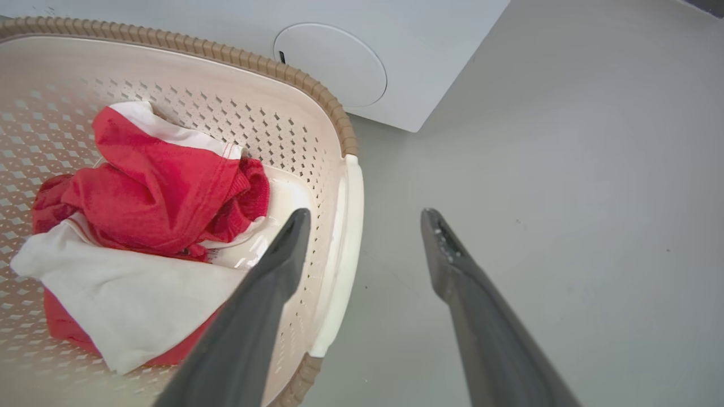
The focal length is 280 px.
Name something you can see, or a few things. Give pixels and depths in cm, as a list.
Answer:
- washing machine [396,56]: 24.2 cm

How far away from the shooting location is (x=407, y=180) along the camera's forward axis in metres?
0.361

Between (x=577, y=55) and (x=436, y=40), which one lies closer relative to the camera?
(x=436, y=40)

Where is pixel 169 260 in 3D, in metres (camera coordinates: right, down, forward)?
(-0.166, 0.053, 0.242)

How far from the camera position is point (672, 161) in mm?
429

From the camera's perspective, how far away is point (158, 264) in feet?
0.768

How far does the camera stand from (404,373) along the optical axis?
0.295m

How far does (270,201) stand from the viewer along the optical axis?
1.073 ft

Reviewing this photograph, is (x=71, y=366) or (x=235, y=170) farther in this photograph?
(x=235, y=170)

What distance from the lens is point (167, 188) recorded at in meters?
0.252

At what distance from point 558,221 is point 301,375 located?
37.9 cm

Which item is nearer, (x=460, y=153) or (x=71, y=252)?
(x=71, y=252)

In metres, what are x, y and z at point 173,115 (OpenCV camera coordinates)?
(-0.181, -0.083, 0.270)

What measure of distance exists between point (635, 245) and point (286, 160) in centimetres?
48.1

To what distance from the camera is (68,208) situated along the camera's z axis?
0.729ft

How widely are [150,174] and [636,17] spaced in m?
0.865

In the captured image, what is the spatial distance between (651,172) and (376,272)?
18.20 inches

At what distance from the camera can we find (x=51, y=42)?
20.0 cm
